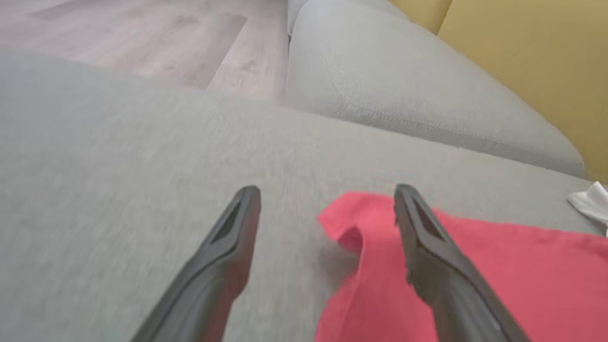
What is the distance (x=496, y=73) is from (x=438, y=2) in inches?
26.70

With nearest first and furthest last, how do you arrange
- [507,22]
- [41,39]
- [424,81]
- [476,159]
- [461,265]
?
[461,265] → [476,159] → [424,81] → [507,22] → [41,39]

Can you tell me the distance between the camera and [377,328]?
0.487ft

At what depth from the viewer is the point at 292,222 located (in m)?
0.20

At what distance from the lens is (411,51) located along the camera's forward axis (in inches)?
31.20

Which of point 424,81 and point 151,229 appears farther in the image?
point 424,81

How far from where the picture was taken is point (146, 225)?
177 mm

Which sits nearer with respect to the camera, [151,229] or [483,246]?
[151,229]

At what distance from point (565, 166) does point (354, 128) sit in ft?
1.64

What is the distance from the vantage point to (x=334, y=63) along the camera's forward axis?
2.153ft

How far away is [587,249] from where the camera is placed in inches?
9.72

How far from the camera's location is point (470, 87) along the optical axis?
2.221 feet

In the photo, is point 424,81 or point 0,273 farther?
point 424,81

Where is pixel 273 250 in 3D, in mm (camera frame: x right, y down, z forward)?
(-16, 42, 182)

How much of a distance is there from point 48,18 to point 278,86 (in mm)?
906

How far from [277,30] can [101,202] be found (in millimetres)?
2067

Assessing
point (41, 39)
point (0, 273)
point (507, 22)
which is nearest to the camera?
point (0, 273)

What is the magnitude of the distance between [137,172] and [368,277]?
14.6 cm

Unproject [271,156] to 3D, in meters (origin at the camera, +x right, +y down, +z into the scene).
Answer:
(-0.023, -0.011, 0.255)

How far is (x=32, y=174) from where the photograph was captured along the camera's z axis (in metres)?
0.19

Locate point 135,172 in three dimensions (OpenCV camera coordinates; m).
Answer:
(-0.100, 0.001, 0.208)

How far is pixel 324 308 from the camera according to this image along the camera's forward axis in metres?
0.16

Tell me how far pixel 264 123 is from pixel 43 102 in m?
0.16
